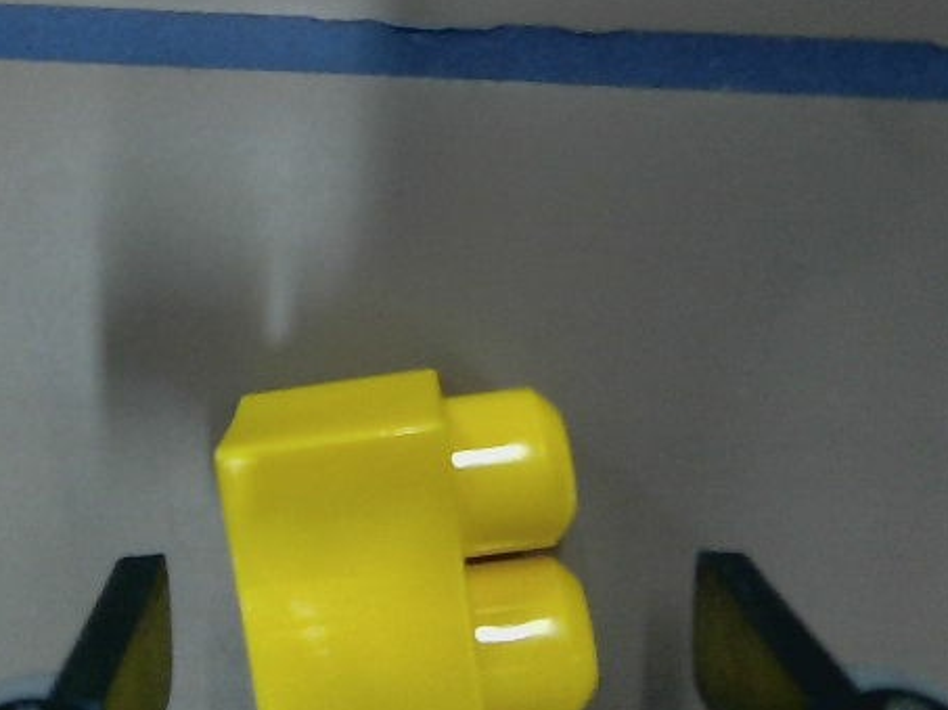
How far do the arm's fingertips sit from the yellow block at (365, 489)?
0.8in
